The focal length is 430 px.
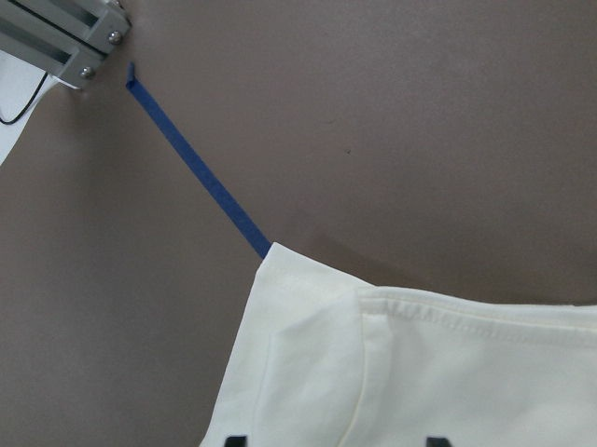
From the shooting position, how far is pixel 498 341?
0.20 meters

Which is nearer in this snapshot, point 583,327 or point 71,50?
point 583,327

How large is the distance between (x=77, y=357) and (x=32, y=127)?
18.7 centimetres

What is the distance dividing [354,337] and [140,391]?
0.15 m

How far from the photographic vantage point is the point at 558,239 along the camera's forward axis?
0.20m

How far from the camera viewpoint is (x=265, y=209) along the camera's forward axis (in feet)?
0.84

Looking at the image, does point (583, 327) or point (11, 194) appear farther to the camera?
point (11, 194)

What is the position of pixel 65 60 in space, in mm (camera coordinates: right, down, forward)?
(-162, -112, 298)

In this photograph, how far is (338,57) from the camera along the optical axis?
0.824ft

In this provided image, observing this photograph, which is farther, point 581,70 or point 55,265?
point 55,265

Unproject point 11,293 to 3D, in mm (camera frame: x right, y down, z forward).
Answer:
(-224, 56, 335)

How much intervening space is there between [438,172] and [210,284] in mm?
149

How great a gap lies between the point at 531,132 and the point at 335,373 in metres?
0.15

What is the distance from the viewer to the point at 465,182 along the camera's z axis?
21.5 centimetres

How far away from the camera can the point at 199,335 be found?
0.866ft

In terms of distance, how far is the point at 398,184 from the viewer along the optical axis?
0.748 feet

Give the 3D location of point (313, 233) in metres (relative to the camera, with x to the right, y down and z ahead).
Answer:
(0.008, 0.006, 0.243)

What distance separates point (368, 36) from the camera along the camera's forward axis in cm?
24.5

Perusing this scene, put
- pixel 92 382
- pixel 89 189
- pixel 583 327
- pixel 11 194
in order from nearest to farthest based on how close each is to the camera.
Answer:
pixel 583 327
pixel 92 382
pixel 89 189
pixel 11 194

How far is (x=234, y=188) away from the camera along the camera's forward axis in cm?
26.7

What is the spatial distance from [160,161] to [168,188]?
0.02m

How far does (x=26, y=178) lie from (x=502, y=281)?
1.147ft

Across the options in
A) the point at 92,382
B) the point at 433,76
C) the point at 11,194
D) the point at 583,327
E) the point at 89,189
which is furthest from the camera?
the point at 11,194
